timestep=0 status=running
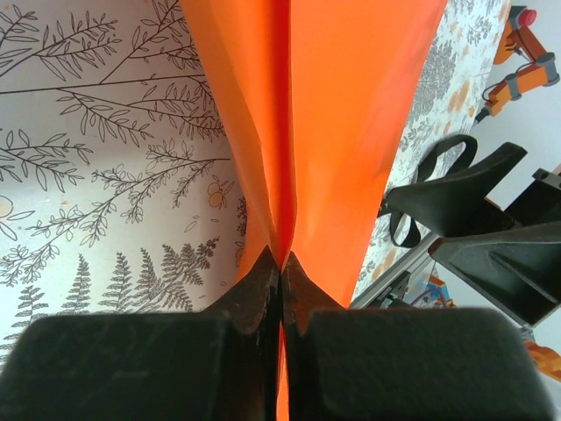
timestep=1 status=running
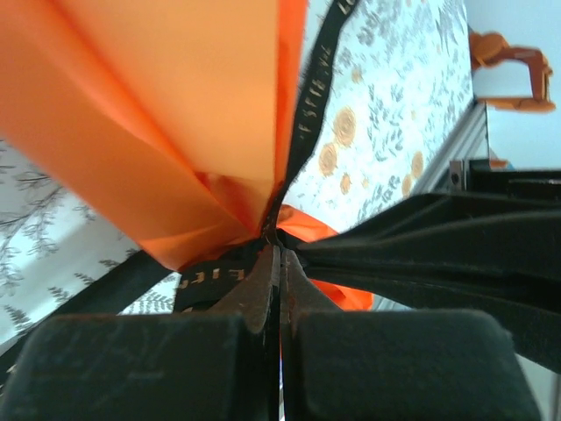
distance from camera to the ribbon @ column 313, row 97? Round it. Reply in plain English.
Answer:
The camera is separated from the ribbon @ column 313, row 97 by 28 cm.
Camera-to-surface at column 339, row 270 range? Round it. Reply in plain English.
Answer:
The surface at column 339, row 270 has a depth from the camera of 15 cm.
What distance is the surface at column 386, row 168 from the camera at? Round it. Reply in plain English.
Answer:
The depth of the surface at column 386, row 168 is 40 cm.
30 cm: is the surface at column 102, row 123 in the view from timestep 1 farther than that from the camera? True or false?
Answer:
false
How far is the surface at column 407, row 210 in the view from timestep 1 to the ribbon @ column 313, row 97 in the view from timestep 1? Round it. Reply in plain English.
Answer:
Between the surface at column 407, row 210 in the view from timestep 1 and the ribbon @ column 313, row 97 in the view from timestep 1, the distance is 15 cm.
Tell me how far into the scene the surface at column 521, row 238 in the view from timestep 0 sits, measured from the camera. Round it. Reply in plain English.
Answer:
The camera is separated from the surface at column 521, row 238 in the view from timestep 0 by 20 cm.
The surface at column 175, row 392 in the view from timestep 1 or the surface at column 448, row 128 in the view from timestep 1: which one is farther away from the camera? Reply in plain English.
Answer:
Of the surface at column 175, row 392 in the view from timestep 1 and the surface at column 448, row 128 in the view from timestep 1, the one sitting further away is the surface at column 448, row 128 in the view from timestep 1.
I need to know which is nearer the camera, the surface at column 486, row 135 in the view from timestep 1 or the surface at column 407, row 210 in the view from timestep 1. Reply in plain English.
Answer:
Of the surface at column 486, row 135 in the view from timestep 1 and the surface at column 407, row 210 in the view from timestep 1, the lower depth value goes to the surface at column 407, row 210 in the view from timestep 1.
